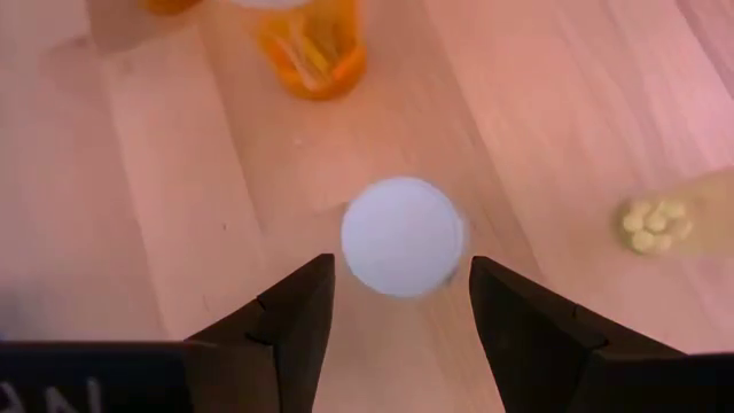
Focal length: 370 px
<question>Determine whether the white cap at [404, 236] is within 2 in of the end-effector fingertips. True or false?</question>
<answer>True.</answer>
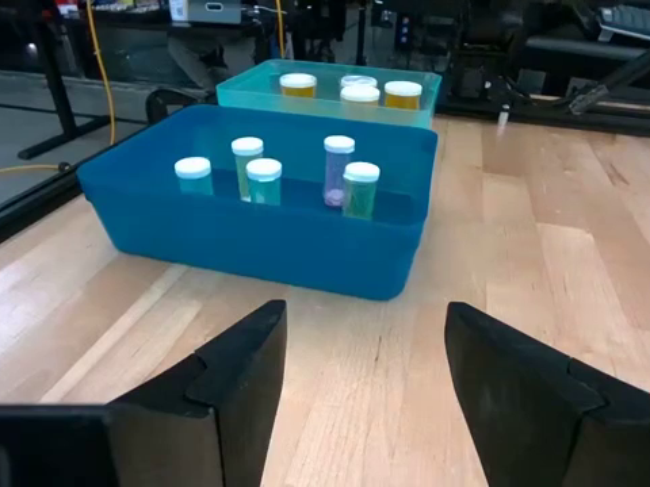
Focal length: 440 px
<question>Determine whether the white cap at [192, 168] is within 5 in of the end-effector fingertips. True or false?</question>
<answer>False.</answer>
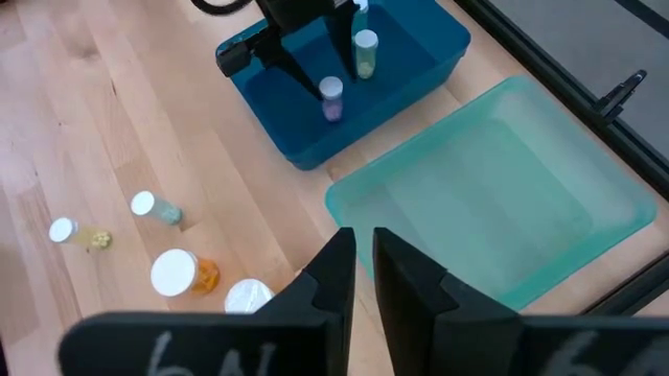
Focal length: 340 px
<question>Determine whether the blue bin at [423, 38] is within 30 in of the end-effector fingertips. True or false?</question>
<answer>True.</answer>
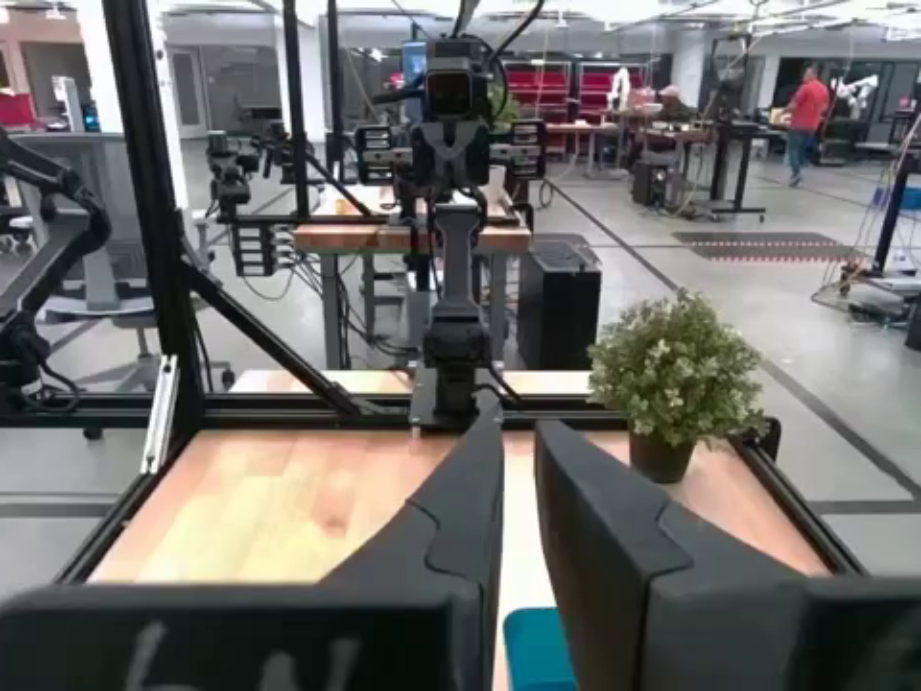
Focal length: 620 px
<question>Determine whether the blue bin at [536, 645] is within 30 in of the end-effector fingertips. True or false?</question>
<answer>True.</answer>
